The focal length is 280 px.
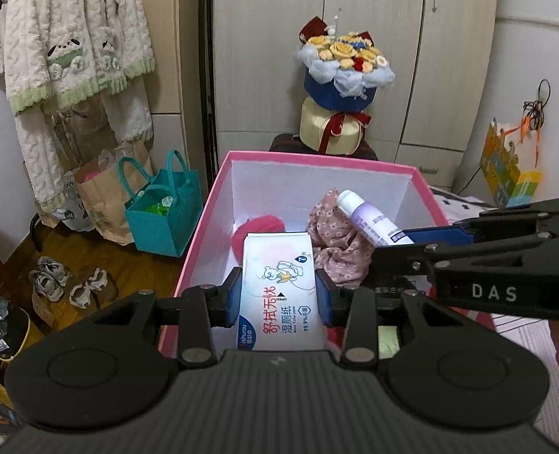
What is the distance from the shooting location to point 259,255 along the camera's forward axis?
6.19 inches

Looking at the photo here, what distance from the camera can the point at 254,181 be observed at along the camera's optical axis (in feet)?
0.988

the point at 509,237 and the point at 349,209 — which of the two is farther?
the point at 349,209

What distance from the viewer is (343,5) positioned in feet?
2.183

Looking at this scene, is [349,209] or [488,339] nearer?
[488,339]

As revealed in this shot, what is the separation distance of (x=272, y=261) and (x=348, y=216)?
0.076m

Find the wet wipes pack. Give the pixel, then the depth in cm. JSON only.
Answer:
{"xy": [279, 288], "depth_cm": 14.2}

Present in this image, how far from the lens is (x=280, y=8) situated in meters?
0.680

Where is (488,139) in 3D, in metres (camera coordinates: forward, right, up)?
(0.726, 0.724, 0.287)

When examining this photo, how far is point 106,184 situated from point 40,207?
570mm

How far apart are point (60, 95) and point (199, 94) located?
64.9 centimetres

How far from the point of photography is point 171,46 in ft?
2.744

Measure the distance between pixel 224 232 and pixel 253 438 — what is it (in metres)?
0.257

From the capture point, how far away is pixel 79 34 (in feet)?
1.583

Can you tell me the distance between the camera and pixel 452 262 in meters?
0.104

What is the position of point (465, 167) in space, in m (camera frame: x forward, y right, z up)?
(1.030, 0.842, 0.255)

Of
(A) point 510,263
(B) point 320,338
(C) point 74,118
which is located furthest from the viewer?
(C) point 74,118

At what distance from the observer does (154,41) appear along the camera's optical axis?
0.815 m
